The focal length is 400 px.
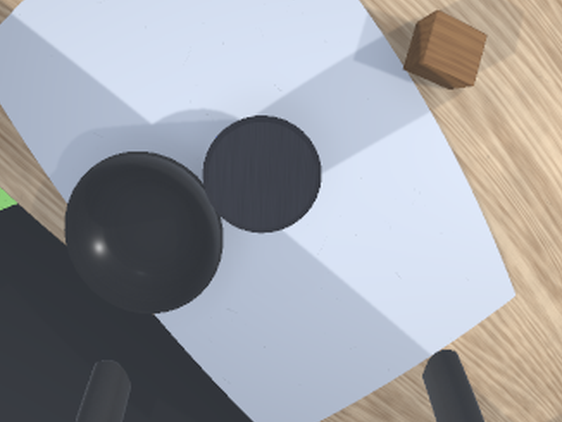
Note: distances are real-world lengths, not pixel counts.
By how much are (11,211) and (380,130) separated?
0.904m

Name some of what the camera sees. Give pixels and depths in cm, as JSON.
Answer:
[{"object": "can", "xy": [262, 174], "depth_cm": 24.2}, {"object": "cube", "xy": [445, 50], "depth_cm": 28.8}, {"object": "bowl", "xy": [143, 233], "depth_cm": 35.3}]

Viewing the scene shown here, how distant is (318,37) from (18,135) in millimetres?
301

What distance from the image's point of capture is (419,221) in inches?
14.50

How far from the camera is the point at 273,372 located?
1.297 ft

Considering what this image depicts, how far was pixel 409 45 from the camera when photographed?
1.102 ft

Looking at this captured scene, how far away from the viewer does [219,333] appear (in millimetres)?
383

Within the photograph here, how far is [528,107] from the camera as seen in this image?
352 millimetres

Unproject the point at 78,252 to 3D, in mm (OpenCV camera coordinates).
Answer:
(-182, 35, 327)

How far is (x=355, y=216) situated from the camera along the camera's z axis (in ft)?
1.195

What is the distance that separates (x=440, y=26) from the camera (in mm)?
284

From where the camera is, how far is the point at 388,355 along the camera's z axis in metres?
0.398

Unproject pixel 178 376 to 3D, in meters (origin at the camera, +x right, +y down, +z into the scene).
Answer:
(-0.232, 0.371, 0.825)
